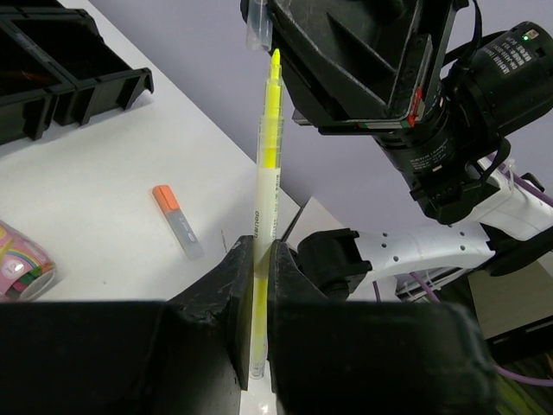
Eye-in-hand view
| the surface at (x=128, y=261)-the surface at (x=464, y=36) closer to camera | the surface at (x=128, y=261) |
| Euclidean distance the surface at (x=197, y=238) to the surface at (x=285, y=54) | 369 millimeters |
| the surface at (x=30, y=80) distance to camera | 401 millimeters |
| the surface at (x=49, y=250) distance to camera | 344 millimeters |
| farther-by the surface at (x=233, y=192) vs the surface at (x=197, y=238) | 114 millimeters |
